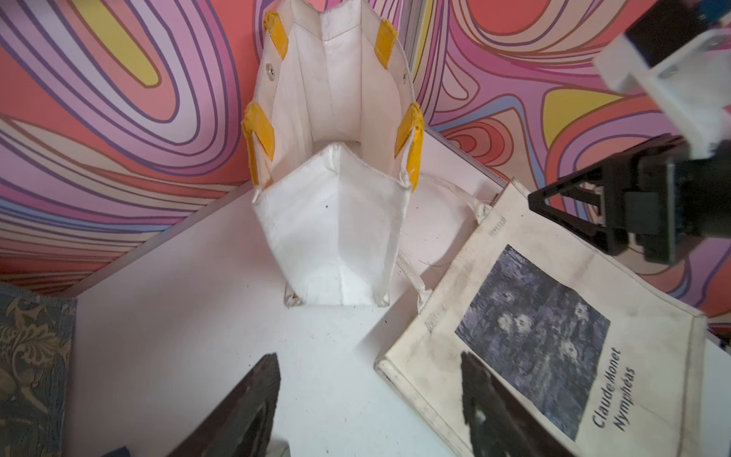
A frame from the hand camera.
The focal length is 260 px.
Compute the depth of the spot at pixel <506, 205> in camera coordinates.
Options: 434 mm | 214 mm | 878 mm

434 mm

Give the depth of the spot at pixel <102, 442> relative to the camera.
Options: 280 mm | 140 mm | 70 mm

280 mm

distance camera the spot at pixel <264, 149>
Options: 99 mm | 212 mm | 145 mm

212 mm

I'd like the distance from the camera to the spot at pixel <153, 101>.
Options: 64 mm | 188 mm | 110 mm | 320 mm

320 mm

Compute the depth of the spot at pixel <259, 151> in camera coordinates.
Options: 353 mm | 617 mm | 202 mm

202 mm

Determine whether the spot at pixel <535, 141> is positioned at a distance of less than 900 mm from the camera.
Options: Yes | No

Yes

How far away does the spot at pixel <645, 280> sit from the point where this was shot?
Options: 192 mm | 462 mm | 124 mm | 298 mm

462 mm

